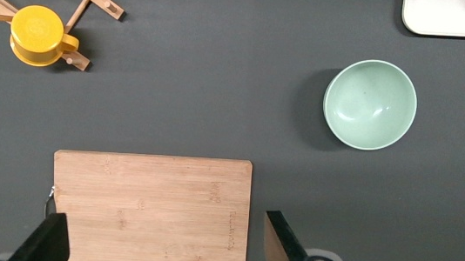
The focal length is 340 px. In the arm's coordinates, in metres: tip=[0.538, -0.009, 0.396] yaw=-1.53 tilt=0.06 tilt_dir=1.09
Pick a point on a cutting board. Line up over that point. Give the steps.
Cutting board: pixel (151, 219)
Where the gripper would land: (195, 129)
Error right in the picture: about -0.078 m
Error up in the picture: about -0.150 m
Picture right, in the arm's axes = (cos(yaw), sin(yaw)) = (cos(-1.53), sin(-1.53)) = (0.041, -0.999)
Picture up, in the arm's axes = (-sin(yaw), cos(yaw)) = (0.999, 0.041)
Move = error right * picture right + error up * picture up = -0.078 * (0.041, -0.999) + (-0.150) * (0.999, 0.041) = (-0.153, 0.072) m
New position = tip + move = (0.538, -0.009) + (-0.153, 0.072) = (0.385, 0.063) m
Distance to move = sqrt((-0.153)^2 + 0.072^2) = 0.169 m
Lined up before the move (within 0.02 m)? 0.169 >= 0.02, so no
